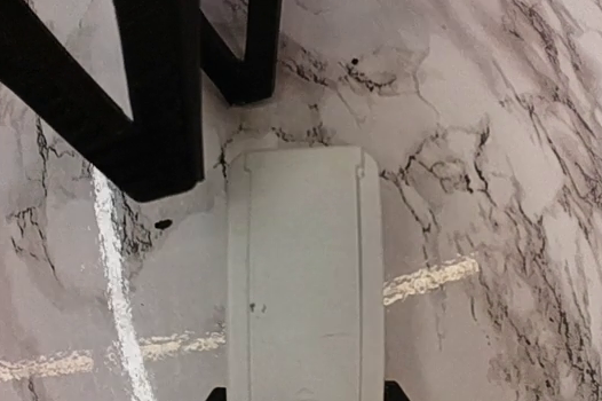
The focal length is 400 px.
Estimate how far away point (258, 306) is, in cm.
8.2
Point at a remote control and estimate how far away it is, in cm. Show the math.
Location: (305, 289)
Endpoints: (227, 313), (383, 313)
Size in the image = 383 - 227 = 156 px
Real size ≈ 3.4 cm
Distance = focal length * real size / size in the image = 400 * 3.4 / 156 = 8.7 cm
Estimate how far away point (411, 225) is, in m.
0.126
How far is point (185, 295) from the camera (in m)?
0.118
